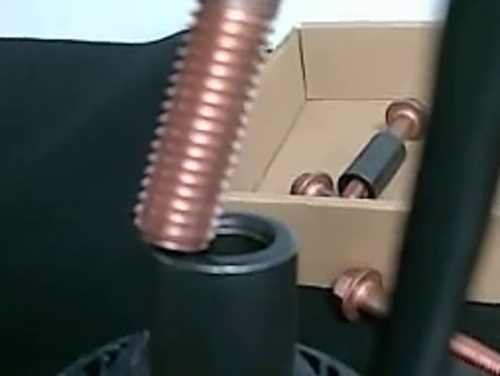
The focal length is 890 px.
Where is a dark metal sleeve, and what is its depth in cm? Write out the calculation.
Location: (225, 312)
Opposite edges: (152, 363), (292, 363)
Size in pixels = 292 - 152 = 140 px
True size ~ 1.8 cm
Depth = focal length * true size / size in pixels = 890 * 1.8 / 140 = 11.4 cm
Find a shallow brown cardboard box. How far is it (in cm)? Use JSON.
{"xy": [333, 75], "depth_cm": 42.4}
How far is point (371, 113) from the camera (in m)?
0.41
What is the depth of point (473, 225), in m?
0.07
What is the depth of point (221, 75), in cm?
9.7
